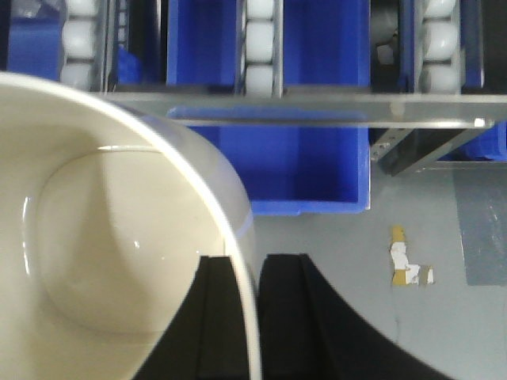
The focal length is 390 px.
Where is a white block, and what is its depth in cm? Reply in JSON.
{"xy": [259, 31], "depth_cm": 32.1}
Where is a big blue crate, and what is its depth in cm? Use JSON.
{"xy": [296, 170], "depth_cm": 81.2}
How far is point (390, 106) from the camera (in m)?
0.31
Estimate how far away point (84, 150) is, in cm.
16.8
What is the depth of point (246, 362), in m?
0.07
